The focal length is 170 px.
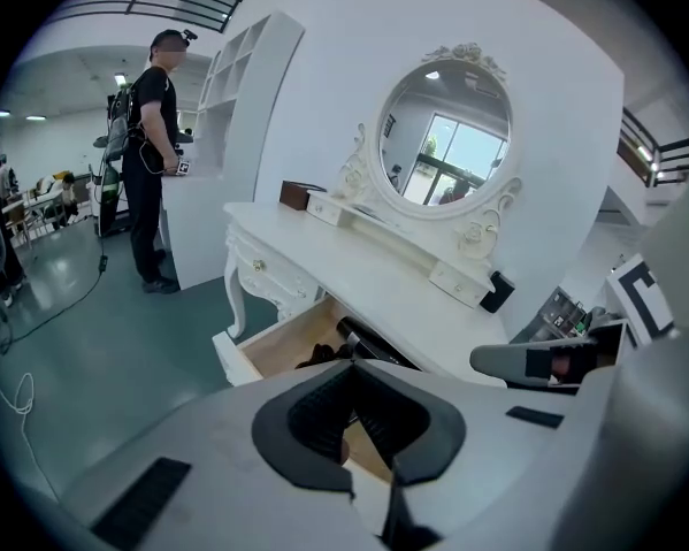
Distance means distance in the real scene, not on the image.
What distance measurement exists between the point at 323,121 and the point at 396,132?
376 mm

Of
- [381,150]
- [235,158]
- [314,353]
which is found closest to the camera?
[314,353]

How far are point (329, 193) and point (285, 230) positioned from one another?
28.6cm

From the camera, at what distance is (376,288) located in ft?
1.24

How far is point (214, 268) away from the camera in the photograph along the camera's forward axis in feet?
3.65

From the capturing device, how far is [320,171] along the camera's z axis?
756mm

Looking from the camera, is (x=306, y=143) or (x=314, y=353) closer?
(x=314, y=353)

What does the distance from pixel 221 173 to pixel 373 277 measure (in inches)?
43.97

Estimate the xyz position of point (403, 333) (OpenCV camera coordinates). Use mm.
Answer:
(101, 99, 282)

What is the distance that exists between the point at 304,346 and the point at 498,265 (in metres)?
0.66

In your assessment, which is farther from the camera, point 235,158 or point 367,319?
point 235,158

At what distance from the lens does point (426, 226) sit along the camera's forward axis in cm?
55.5

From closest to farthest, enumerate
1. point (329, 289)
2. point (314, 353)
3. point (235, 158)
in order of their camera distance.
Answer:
point (314, 353), point (329, 289), point (235, 158)

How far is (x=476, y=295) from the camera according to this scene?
0.42 m

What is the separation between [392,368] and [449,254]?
21.62 inches

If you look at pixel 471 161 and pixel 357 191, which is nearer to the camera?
pixel 471 161

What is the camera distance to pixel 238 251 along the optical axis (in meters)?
0.51

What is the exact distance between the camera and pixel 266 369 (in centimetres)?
27.7

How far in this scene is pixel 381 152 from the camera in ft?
1.90

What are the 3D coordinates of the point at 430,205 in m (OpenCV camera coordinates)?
(0.287, -0.235, 0.520)

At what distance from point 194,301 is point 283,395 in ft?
4.23

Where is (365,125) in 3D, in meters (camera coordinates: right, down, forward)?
(0.076, -0.573, 0.541)

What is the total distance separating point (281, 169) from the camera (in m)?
0.89
